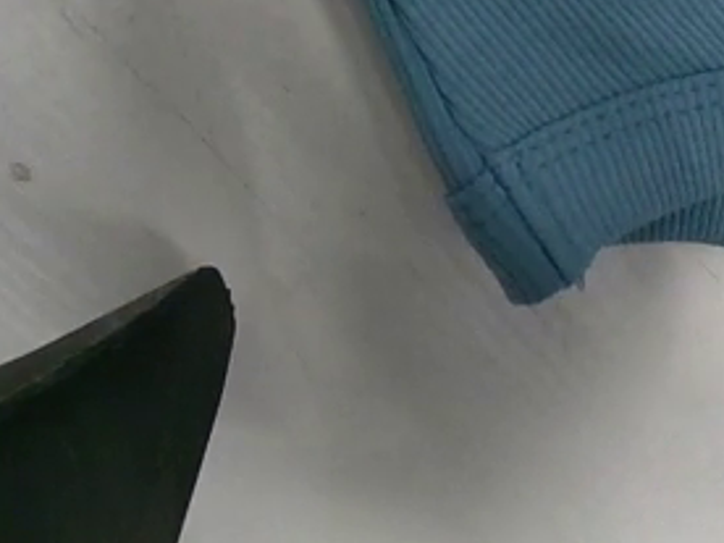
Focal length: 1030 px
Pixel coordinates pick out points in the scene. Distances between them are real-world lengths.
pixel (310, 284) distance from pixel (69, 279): 0.037 m
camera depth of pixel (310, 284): 0.170 m
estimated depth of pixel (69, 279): 0.171 m
